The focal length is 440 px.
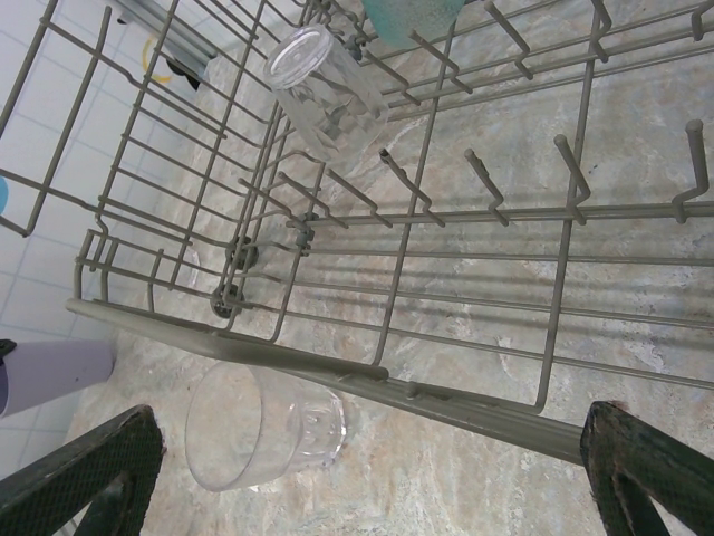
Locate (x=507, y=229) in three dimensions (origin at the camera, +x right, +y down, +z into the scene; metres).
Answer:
(0.100, -0.027, 0.301)

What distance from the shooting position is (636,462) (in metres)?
0.08

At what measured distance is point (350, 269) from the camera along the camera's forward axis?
14.99 inches

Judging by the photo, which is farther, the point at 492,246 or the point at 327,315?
the point at 327,315

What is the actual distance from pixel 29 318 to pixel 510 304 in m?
0.69

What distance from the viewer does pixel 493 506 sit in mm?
250

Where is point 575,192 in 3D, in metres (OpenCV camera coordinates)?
(0.128, -0.045, 0.260)

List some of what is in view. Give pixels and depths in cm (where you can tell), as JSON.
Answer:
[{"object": "dish rack", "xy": [335, 363], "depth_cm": 14.6}, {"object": "clear cup", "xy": [257, 430]}]

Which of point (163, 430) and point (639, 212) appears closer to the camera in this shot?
point (639, 212)

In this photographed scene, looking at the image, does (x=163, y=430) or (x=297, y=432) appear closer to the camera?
(x=297, y=432)

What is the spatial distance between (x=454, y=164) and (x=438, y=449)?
0.692ft

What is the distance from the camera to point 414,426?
0.30m

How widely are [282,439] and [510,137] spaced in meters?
0.26

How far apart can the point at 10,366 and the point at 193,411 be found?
33.0cm

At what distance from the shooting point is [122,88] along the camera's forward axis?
2.309ft

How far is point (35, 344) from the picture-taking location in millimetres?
535

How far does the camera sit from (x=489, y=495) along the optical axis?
0.25m

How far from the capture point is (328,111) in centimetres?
32.6
